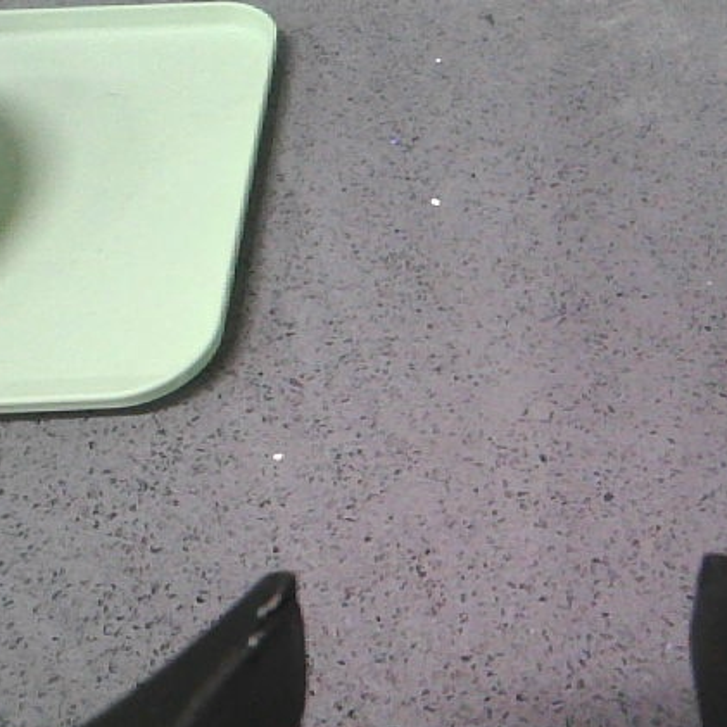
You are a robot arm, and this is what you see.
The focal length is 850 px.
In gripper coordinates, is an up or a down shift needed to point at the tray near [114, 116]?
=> up
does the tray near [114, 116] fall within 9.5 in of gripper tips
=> no
